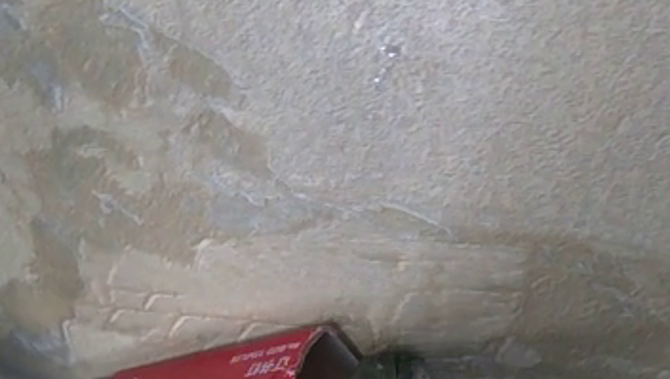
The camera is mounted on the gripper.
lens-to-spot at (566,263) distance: 118 millimeters.
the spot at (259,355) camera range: 152 millimeters.
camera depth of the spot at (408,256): 130 millimeters.
